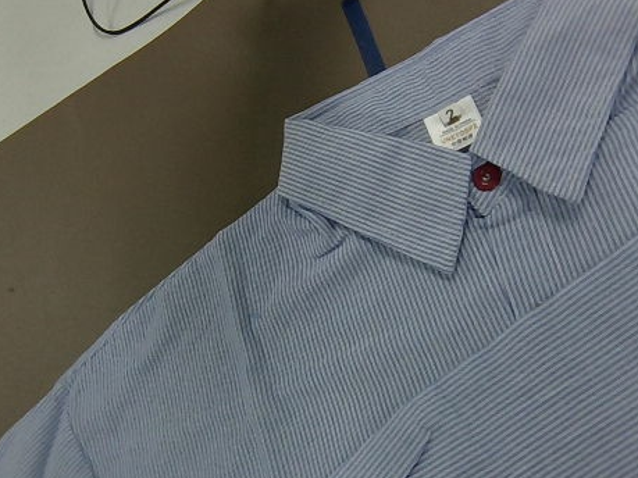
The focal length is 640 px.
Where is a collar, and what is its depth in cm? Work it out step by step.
Pixel: (555, 46)
Endpoints: (331, 218), (634, 44)
Span in pixels = sqrt((634 - 331)**2 + (218 - 44)**2) = 349 px
Physical span ~ 15.8 cm
Distance from the camera = focal length * physical span / span in pixels = 640 * 15.8 / 349 = 29.0 cm
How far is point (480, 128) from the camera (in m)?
0.295
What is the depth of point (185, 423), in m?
0.344
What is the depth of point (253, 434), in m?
0.323
